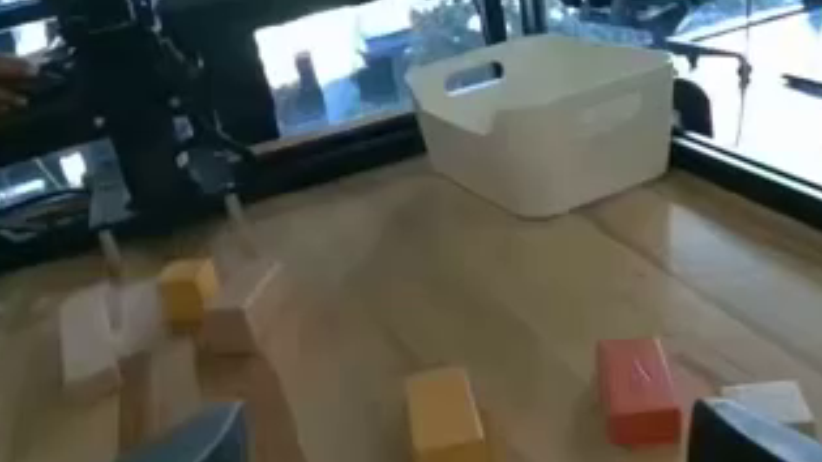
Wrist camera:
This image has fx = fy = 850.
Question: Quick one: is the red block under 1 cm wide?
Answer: no

